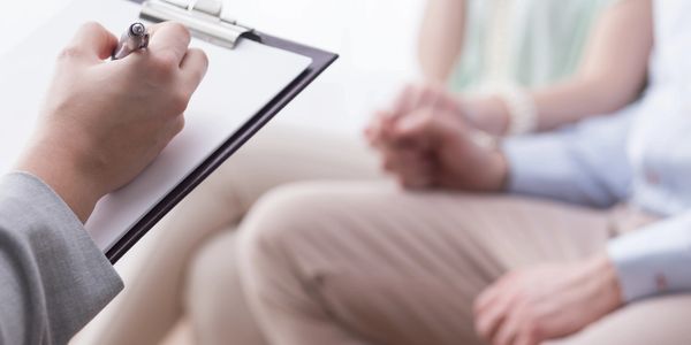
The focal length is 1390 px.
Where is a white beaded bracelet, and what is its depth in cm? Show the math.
Location: (519, 110)
Edge pixels: (511, 87), (528, 132)
Size in pixels = √((528 − 511)² + (132 − 87)²) = 48 px
Actual size ≈ 7.5 cm
Distance = focal length × actual size ÷ size in pixels = 1390 × 7.5 ÷ 48 = 217.2 cm
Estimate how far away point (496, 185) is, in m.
2.114
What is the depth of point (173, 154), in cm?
154.8
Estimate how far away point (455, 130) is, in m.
2.073
